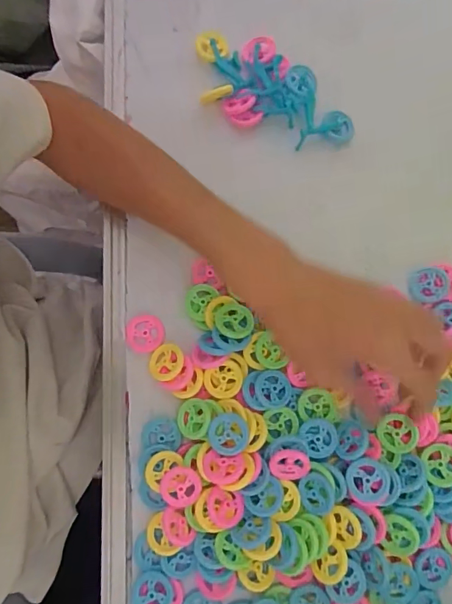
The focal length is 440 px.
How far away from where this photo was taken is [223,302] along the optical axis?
13.57 inches

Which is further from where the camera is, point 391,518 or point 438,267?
point 438,267

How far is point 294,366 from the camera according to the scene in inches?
13.58

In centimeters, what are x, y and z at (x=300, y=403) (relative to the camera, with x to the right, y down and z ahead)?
(5.8, 7.9, 34.0)

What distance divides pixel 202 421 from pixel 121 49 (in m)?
0.34

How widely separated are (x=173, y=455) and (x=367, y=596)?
6.85 inches

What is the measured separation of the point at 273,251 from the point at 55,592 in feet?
1.39

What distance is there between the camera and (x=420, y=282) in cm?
35.8

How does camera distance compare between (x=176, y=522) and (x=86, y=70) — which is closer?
(x=176, y=522)

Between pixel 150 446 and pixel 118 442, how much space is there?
0.479 feet

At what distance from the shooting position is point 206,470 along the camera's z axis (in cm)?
31.5

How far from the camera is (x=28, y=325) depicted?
0.43 m

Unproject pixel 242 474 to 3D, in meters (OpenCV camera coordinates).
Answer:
(0.012, 0.123, 0.311)

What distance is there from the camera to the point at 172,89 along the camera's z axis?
39.2 centimetres

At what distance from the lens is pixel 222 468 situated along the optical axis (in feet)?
1.03

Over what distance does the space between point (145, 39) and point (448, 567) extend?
0.50 metres

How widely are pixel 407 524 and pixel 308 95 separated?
0.35 m

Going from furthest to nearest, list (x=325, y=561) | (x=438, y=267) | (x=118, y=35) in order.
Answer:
(x=118, y=35) → (x=438, y=267) → (x=325, y=561)

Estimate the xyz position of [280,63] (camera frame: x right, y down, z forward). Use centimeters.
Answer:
(4.7, -20.6, 37.9)

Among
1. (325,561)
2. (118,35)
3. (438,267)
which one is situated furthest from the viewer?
(118,35)

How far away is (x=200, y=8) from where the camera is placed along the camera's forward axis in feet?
1.34

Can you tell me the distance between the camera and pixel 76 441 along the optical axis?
40.4 centimetres

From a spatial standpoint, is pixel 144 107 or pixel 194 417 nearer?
pixel 194 417
